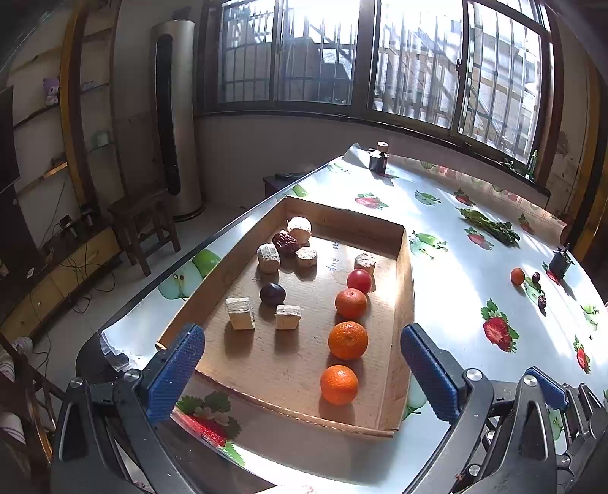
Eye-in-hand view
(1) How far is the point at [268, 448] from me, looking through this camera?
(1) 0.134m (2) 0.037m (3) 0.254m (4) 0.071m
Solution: 1
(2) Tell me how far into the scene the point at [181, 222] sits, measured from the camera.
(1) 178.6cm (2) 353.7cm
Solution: 1
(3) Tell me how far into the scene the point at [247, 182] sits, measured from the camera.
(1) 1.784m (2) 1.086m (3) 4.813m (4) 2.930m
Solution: 1
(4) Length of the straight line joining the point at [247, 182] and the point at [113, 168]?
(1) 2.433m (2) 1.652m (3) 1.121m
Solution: 3
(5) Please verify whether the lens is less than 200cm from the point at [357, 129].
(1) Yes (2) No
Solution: 1
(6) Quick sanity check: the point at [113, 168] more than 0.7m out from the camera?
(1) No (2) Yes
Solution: 2
